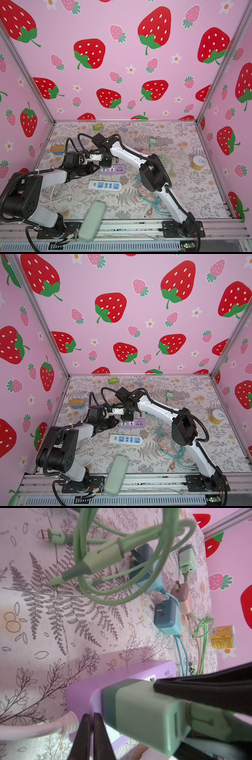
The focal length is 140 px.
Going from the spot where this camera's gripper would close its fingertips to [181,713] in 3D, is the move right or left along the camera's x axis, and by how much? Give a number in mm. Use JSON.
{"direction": "right", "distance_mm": 53}

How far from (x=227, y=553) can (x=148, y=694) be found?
0.816m

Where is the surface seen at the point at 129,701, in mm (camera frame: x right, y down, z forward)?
(1, 38, 87)

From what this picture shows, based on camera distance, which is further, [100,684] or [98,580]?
[98,580]

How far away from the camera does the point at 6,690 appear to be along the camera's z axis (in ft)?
0.243

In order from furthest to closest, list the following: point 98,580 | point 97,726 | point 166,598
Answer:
point 166,598, point 98,580, point 97,726

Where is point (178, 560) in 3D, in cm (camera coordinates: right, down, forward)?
(12.0, -16.7, 39.3)

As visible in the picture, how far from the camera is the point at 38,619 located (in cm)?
9.5

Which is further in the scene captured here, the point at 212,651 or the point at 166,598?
the point at 212,651

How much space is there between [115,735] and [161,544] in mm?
121

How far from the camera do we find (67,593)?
0.394 ft

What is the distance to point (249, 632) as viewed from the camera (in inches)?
26.89

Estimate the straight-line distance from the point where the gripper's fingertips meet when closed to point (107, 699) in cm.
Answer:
1.8

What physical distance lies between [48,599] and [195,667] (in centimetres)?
40.6

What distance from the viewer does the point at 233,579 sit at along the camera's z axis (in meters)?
0.708

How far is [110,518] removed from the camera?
18.3 centimetres

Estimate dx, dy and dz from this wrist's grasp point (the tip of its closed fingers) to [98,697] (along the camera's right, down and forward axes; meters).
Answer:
(0.004, -0.012, 0.008)

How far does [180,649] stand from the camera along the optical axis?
1.131 ft

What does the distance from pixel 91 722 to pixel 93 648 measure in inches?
2.61

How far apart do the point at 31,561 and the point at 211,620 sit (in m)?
0.441

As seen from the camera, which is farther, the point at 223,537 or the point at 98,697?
the point at 223,537

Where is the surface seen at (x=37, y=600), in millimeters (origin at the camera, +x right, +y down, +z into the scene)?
(-68, -25, 97)

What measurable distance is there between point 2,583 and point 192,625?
436 mm

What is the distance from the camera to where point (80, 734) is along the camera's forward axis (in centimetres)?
6.7

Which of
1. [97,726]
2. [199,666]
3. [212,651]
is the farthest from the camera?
[212,651]

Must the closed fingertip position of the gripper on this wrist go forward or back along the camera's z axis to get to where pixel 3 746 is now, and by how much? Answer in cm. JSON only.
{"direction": "back", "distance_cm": 1.9}

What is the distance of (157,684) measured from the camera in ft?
0.306
